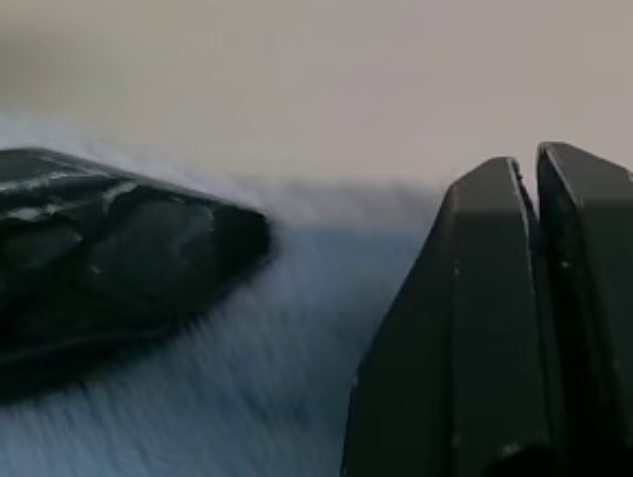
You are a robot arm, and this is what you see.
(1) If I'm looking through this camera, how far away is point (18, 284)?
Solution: Point (18, 284) sits about 0.107 metres away.
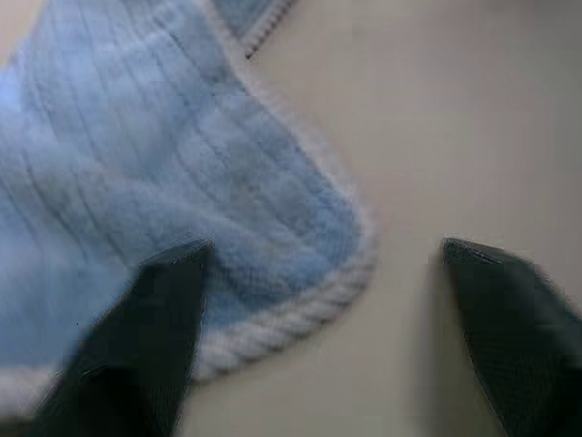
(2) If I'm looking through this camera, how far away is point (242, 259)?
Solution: Point (242, 259) sits about 0.098 metres away.
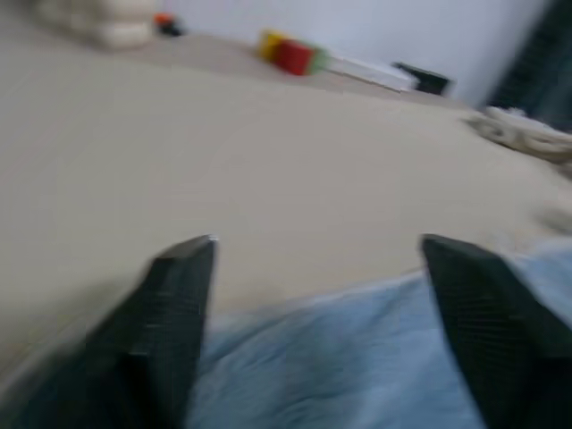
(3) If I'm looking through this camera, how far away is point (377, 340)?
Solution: Point (377, 340) sits about 0.130 metres away.
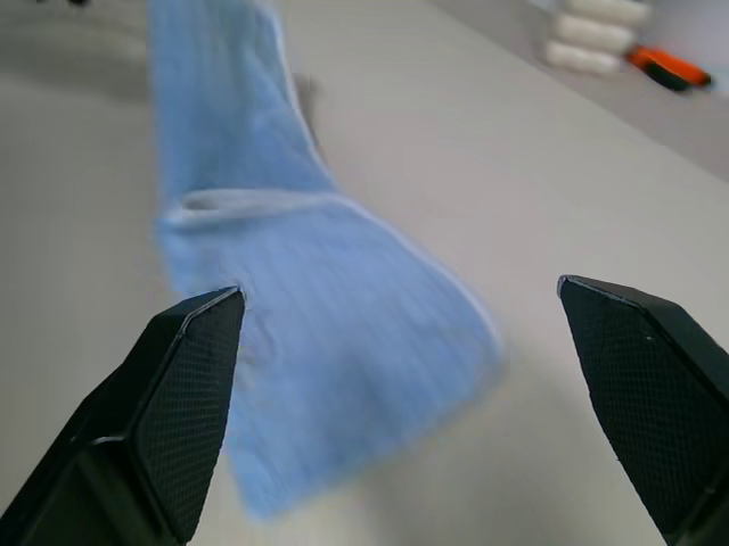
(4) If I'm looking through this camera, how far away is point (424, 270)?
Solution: Point (424, 270) sits about 0.255 metres away.
